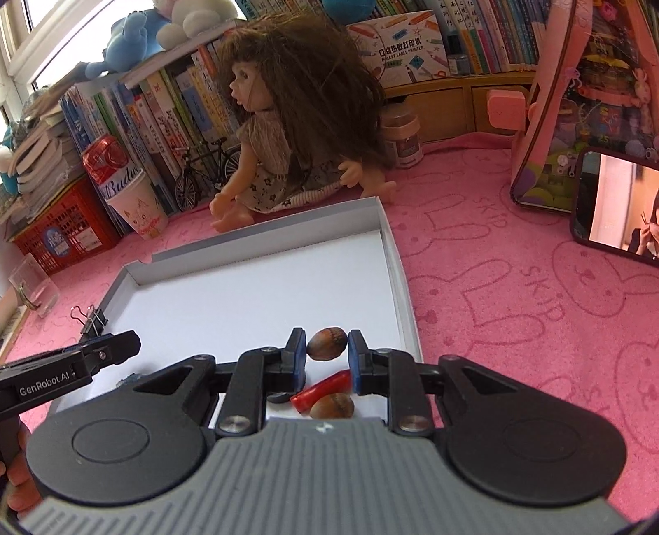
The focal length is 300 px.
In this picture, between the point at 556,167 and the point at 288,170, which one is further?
the point at 288,170

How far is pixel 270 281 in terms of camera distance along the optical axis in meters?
0.262

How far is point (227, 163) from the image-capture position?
0.429 meters

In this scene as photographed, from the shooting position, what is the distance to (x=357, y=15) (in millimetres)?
293

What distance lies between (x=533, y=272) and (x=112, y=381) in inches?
14.39

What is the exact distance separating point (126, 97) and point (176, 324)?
0.383 m

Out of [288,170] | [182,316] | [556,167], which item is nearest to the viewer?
[556,167]

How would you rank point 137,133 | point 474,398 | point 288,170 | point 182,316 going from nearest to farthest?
point 474,398 → point 182,316 → point 288,170 → point 137,133

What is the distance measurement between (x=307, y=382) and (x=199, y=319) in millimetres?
125

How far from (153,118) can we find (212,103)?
104mm

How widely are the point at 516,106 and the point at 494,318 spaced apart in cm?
19.5

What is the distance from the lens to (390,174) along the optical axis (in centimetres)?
34.8

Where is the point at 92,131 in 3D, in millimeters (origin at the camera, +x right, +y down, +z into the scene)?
(-386, -217, 365)

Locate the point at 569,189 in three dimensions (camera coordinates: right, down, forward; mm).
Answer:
(211, -63, 199)

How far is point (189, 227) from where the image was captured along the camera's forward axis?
0.416 meters

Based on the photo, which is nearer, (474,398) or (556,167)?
(474,398)

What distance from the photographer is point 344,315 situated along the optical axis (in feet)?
0.701

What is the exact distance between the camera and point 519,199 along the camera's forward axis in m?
0.235

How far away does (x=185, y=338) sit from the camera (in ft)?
0.784

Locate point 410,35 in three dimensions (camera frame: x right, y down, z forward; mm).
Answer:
(105, -283, 297)

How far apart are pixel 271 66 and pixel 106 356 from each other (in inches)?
10.72

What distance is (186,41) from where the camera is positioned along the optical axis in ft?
1.062

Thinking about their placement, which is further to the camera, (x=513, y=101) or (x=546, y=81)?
(x=513, y=101)
